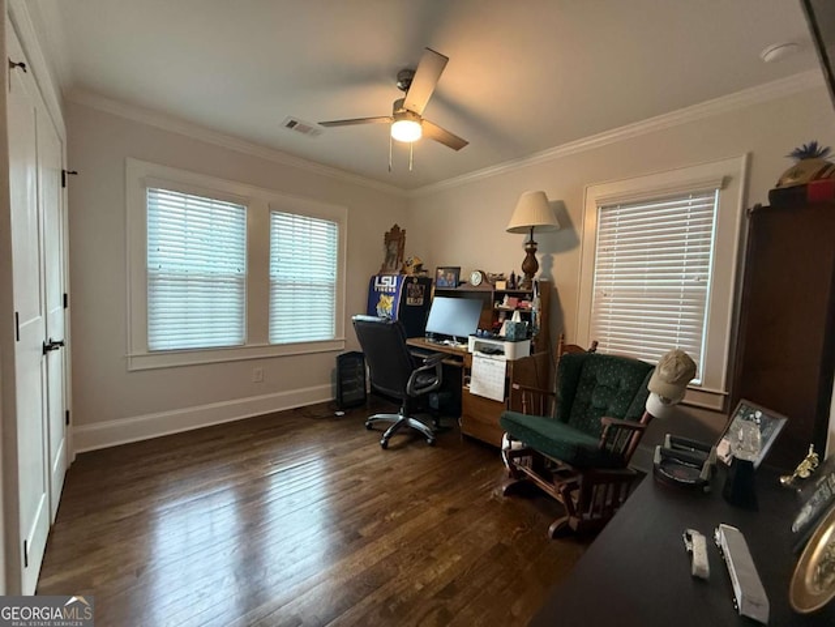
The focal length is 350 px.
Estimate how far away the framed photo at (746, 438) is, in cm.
123.6
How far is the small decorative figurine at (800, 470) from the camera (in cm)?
107.1
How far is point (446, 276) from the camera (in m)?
3.822
